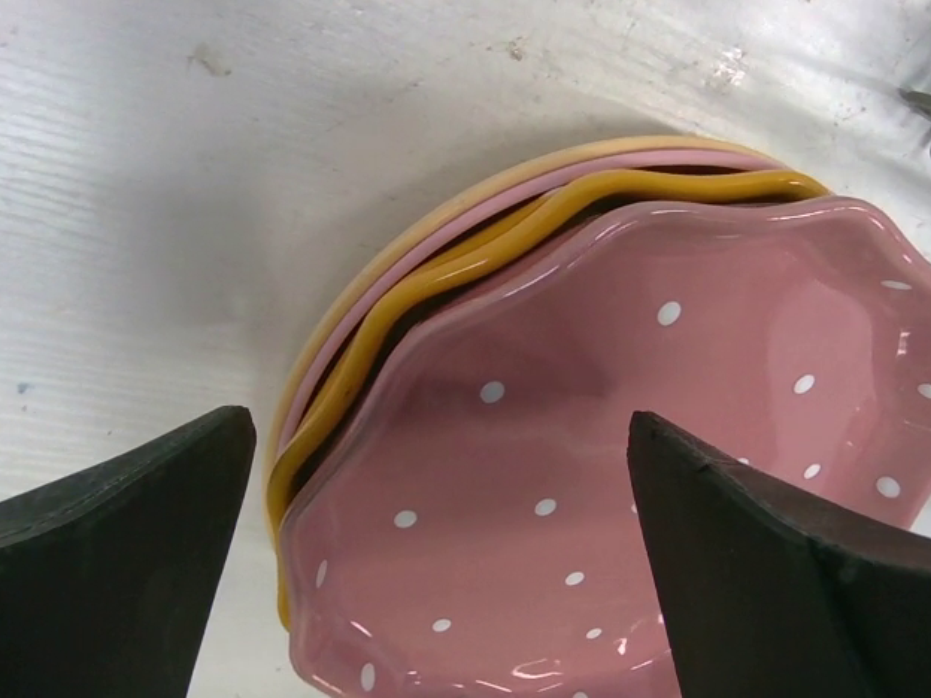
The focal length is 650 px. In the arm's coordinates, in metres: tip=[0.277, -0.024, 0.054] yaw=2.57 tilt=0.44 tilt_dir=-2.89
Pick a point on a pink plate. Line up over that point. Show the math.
Pink plate: at (760, 321)
Going straight down, the gripper lands at: (436, 417)
Gap right in the image ≈ 0.083 m
Gap up in the image ≈ 0.013 m
Image right, in the arm's axes = (cos(yaw), sin(yaw)) = (cos(2.57), sin(2.57)) = (-0.841, 0.541)
Image up, in the arm's axes = (-sin(yaw), cos(yaw)) = (-0.541, -0.841)
Move = gap right * image right + gap up * image up = 0.083 * (-0.841, 0.541) + 0.013 * (-0.541, -0.841) = (-0.077, 0.034) m
Target = tip + move = (0.277, -0.024) + (-0.077, 0.034) = (0.200, 0.010) m
Distance to move = sqrt((-0.077)^2 + 0.034^2) = 0.084 m
Already lined up (within 0.02 m)? 0.084 >= 0.02, so no
